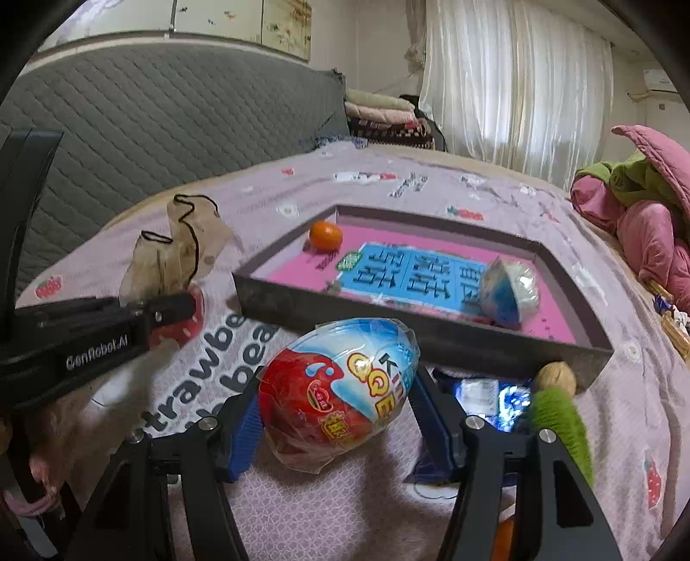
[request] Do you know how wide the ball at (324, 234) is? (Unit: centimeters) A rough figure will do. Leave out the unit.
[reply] 4
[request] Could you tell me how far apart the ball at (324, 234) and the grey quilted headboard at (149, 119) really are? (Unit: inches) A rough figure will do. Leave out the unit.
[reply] 27
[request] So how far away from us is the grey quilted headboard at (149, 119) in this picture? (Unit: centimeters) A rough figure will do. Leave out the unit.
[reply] 45
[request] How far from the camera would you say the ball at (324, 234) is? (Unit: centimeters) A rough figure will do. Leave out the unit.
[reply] 28
